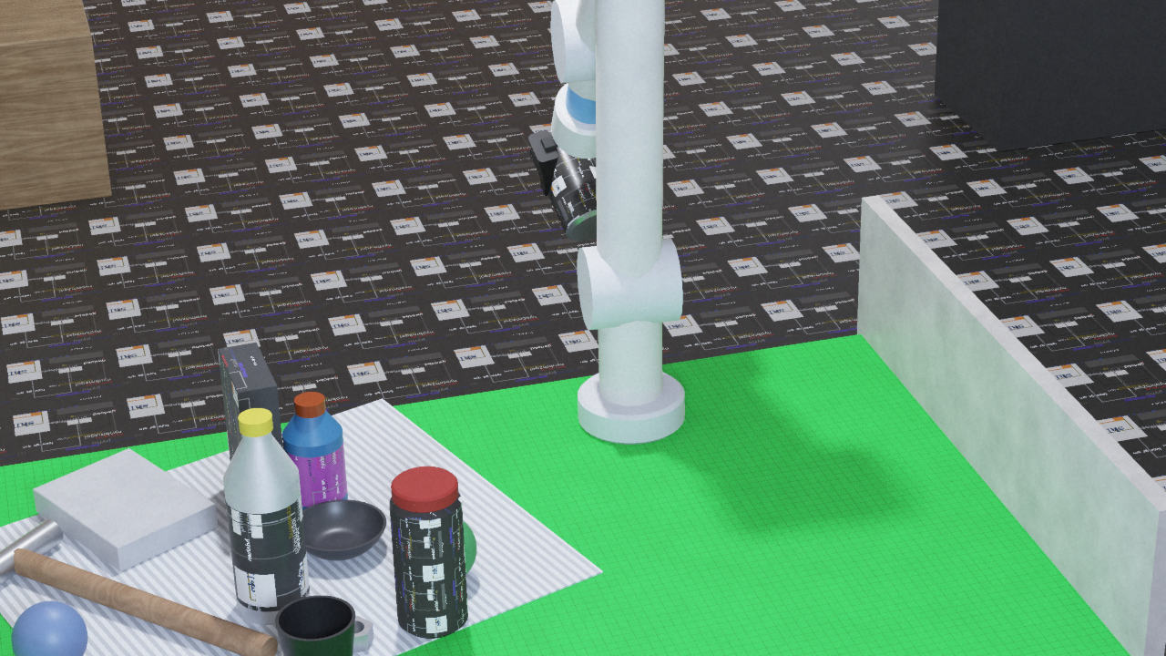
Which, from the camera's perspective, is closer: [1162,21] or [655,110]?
[655,110]

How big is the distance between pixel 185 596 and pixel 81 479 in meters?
0.214

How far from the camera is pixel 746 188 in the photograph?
15.407 feet

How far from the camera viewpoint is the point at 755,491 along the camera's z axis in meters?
2.337

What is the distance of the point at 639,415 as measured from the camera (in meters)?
2.410

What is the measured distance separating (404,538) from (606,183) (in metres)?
0.447

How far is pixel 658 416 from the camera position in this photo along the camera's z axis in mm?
2413

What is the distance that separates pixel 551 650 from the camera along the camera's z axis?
2.102m

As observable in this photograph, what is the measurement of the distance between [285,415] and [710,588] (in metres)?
1.839

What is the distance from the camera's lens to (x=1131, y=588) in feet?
6.736

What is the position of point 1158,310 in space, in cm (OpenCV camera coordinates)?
(103.1, -3.2, 417.9)

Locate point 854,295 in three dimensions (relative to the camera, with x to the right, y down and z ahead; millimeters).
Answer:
(497, -59, 4259)

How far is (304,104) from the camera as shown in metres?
5.155

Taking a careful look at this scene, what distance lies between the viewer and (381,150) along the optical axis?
491.1 cm

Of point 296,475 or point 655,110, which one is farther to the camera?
point 655,110

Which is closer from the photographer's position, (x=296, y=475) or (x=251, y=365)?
(x=296, y=475)

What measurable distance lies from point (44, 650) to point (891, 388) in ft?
3.148

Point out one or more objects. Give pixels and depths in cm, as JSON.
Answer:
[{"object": "jar", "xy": [428, 552], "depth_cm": 207.0}, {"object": "bottle", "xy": [316, 450], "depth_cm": 226.9}]
